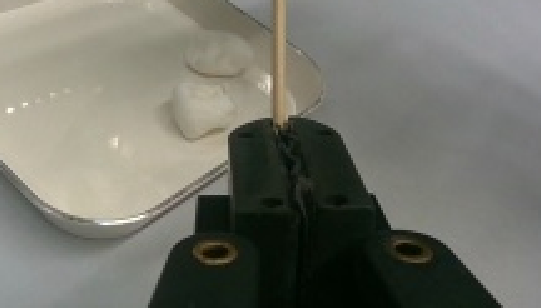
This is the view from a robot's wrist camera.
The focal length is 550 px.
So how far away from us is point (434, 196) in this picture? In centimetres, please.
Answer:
approximately 25.2 centimetres
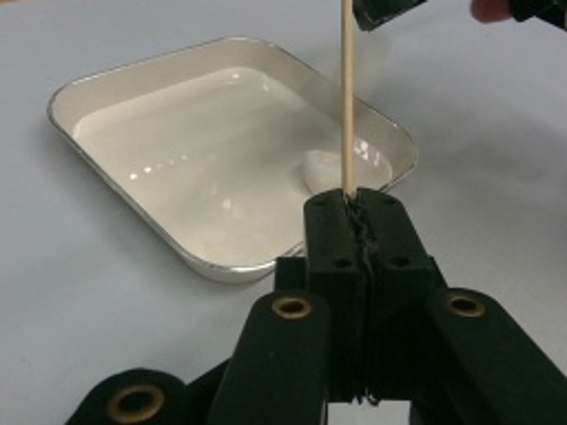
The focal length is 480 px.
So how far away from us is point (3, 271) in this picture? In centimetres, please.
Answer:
approximately 19.3 centimetres
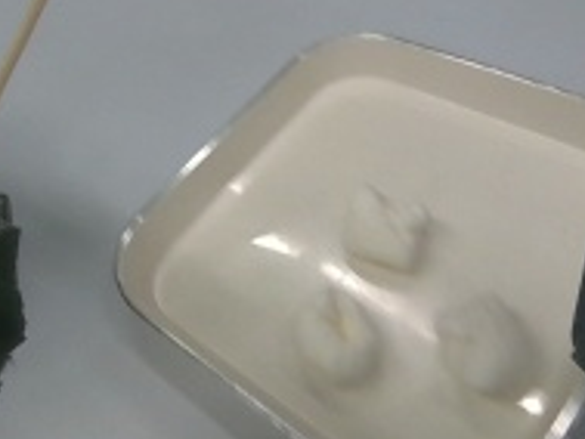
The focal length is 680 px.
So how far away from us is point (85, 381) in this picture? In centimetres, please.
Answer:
approximately 23.0 centimetres
